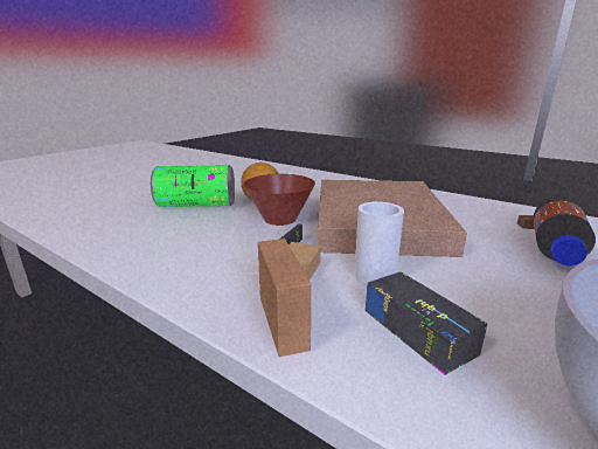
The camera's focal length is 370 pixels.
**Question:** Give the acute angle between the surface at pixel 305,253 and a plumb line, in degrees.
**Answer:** 90 degrees.

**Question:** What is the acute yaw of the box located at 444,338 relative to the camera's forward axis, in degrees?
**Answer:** 30 degrees.

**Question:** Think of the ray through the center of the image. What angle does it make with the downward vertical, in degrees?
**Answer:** 68 degrees.

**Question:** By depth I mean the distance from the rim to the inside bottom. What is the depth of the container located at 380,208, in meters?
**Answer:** 0.073 m.

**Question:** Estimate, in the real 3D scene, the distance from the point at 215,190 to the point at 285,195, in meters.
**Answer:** 0.139 m.

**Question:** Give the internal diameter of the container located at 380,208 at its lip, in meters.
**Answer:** 0.036 m.

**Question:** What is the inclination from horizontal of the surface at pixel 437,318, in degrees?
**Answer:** 0 degrees.

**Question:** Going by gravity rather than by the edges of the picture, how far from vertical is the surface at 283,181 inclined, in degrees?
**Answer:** 26 degrees.

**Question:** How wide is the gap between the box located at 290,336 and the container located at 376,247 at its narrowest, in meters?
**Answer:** 0.078 m.

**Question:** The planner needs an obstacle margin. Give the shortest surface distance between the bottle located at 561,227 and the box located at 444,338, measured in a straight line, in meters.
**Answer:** 0.178 m.

